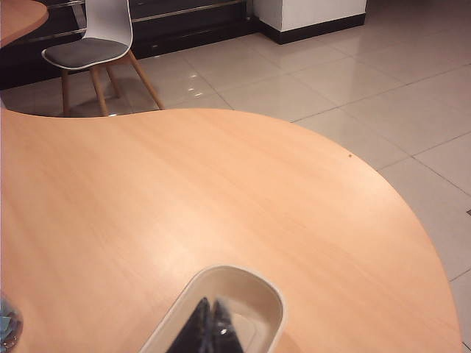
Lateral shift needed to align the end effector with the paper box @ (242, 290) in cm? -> My estimate is 0.8 centimeters right.
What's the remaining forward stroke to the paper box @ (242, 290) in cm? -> Still 20.8 centimeters.
